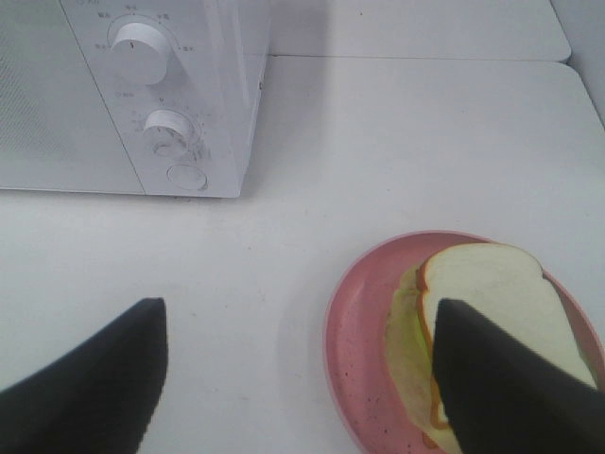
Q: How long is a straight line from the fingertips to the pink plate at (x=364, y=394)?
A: 10.6 inches
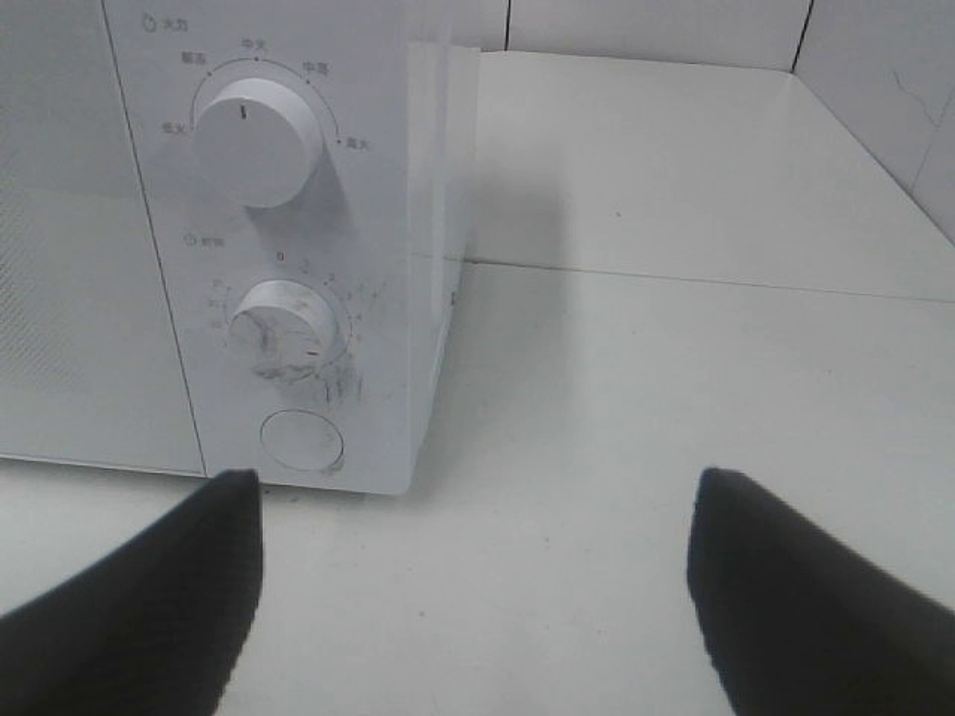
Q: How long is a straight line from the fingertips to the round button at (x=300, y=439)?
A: 8.5 inches
